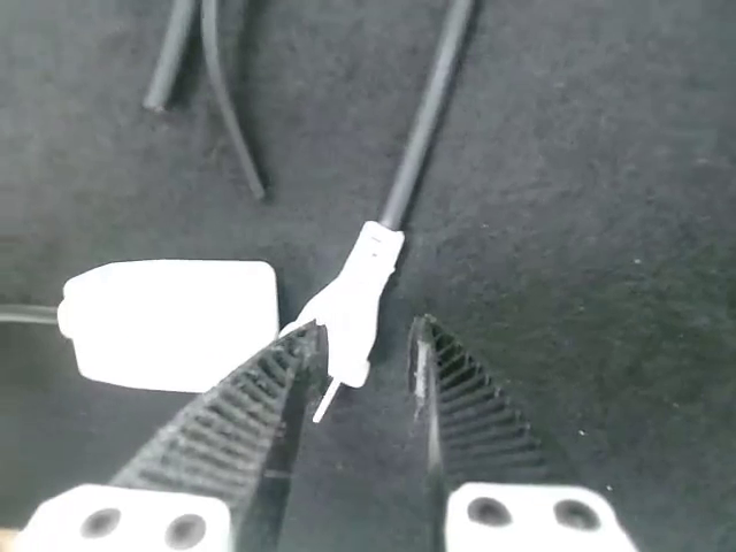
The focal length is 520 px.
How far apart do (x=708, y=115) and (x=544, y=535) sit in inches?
3.61

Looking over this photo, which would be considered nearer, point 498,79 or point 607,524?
point 607,524

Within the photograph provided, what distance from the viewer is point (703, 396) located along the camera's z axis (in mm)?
125

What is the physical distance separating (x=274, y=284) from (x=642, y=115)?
0.09m

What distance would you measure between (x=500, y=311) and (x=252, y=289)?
0.202ft

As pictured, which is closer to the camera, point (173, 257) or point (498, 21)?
point (498, 21)

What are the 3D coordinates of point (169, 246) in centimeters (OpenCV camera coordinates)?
(-5.0, -0.6, 13.6)

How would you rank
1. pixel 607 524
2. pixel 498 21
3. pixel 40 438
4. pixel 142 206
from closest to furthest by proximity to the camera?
1. pixel 607 524
2. pixel 498 21
3. pixel 142 206
4. pixel 40 438

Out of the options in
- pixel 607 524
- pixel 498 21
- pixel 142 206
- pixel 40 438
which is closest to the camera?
pixel 607 524

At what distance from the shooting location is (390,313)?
0.431 feet

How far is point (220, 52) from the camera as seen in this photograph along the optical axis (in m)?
0.12

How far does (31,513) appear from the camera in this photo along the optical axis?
6.57 inches

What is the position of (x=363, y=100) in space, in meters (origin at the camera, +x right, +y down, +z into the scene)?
(0.000, -0.039, 0.119)

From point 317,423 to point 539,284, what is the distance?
2.71 inches

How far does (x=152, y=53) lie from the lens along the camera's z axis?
0.404 ft

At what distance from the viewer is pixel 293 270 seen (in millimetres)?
132

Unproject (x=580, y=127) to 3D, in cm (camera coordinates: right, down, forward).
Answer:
(4.7, -3.1, 11.4)

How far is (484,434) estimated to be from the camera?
0.09 metres

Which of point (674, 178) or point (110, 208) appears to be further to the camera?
point (110, 208)

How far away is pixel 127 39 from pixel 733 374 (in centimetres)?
16.3

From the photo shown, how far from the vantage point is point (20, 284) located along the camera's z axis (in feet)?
0.48

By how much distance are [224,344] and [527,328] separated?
76 mm

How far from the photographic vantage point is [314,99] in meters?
0.12
